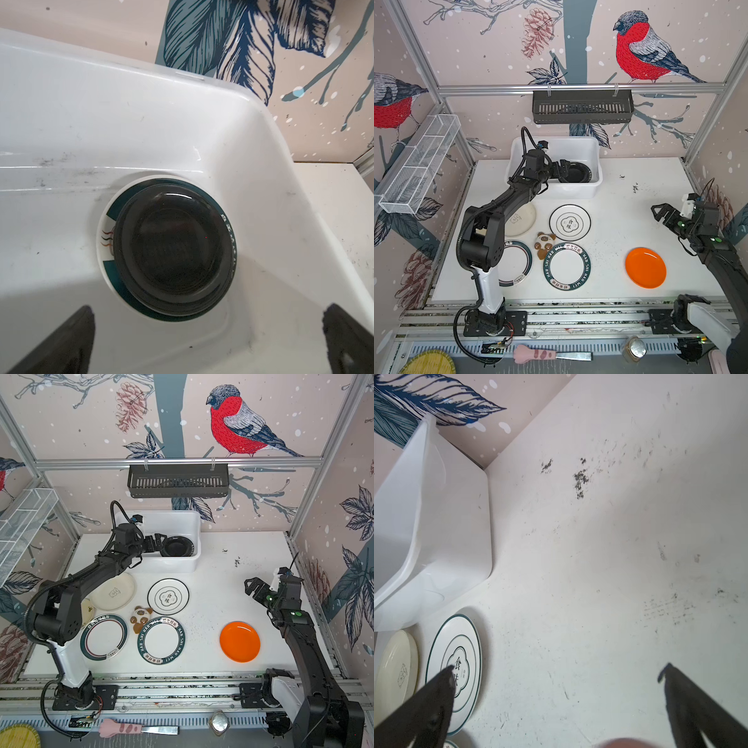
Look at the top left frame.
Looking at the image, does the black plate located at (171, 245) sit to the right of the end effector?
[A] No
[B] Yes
[A]
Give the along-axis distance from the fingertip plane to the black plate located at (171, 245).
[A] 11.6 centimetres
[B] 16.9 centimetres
[B]
